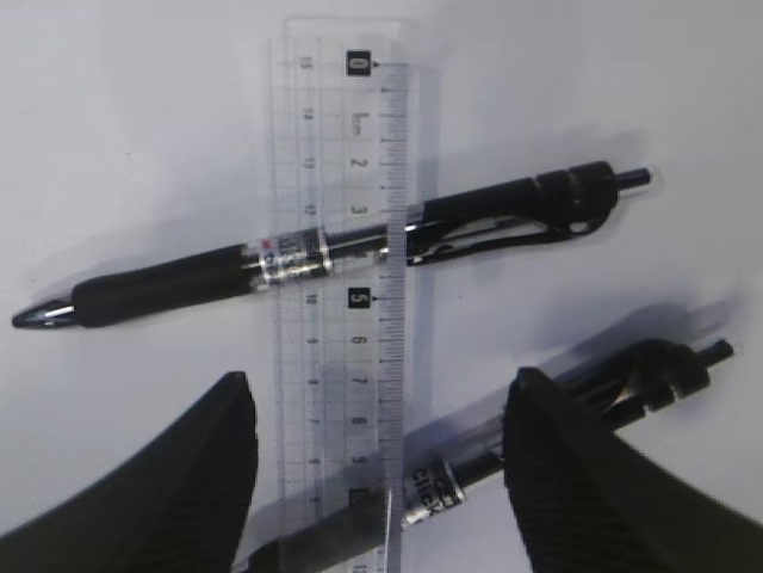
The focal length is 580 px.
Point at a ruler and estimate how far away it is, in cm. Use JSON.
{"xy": [342, 146], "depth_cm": 13.5}
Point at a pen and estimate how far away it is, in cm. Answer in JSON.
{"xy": [563, 205], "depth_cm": 13.2}
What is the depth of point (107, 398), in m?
0.145
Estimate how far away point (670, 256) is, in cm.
14.5
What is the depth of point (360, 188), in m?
0.134
